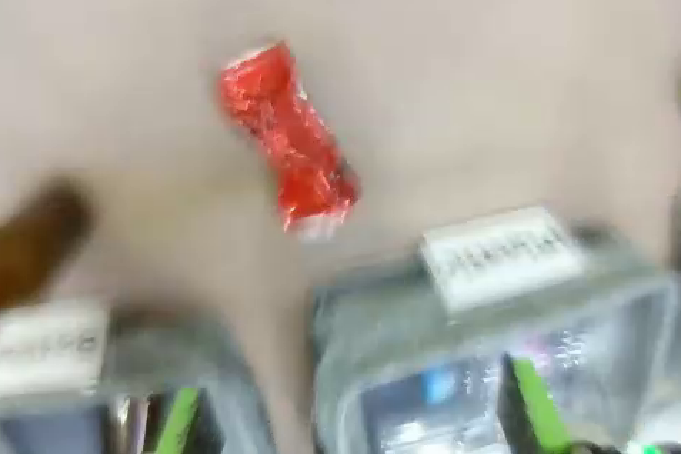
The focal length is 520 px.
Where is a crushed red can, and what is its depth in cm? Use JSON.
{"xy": [264, 97], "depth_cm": 30.5}
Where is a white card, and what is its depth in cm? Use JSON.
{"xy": [504, 254], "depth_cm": 37.5}
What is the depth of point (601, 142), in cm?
40.2
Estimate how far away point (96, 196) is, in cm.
34.9
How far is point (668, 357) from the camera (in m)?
0.476
